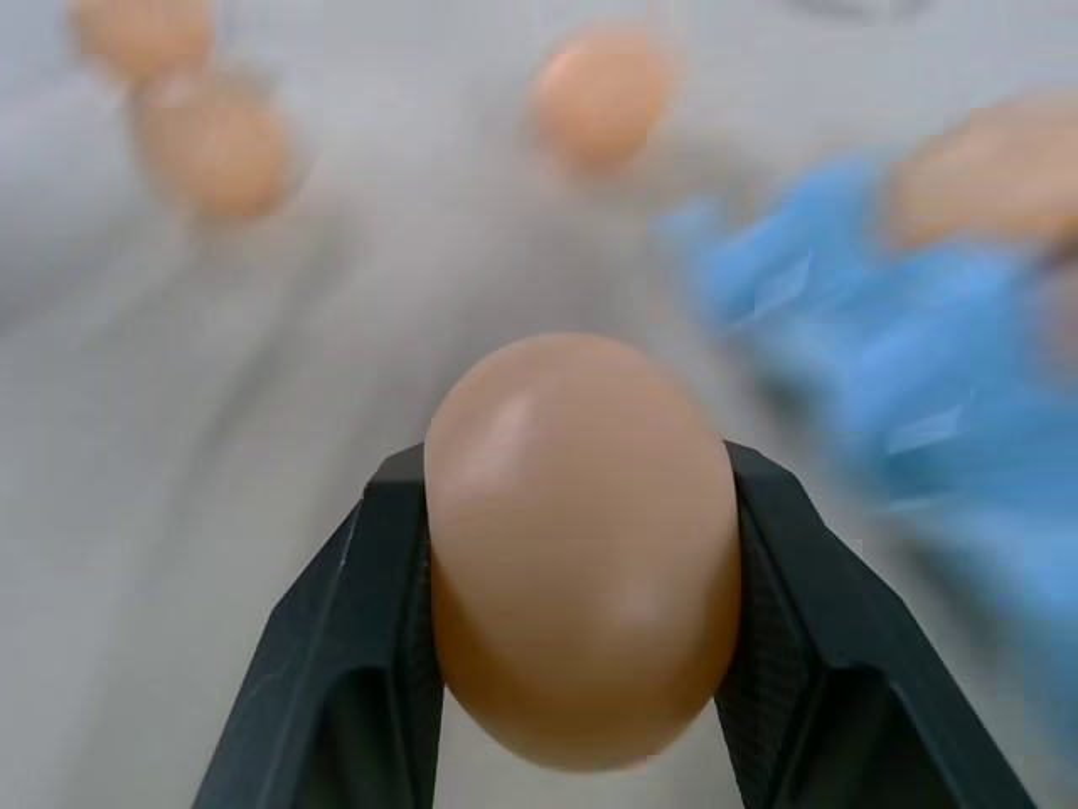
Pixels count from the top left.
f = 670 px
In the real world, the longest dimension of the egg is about 4.8 cm.
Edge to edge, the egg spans 3.2 cm.
